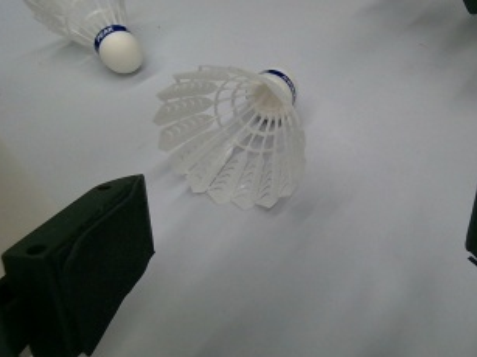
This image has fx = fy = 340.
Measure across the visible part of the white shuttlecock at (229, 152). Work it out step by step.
True size ~ 5.9 cm
Edge pixels: (229, 67), (229, 201)
Size in the image = 201 - 67 = 134 px
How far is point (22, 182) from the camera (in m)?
0.16
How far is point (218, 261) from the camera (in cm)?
13.6
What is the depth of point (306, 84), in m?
0.21
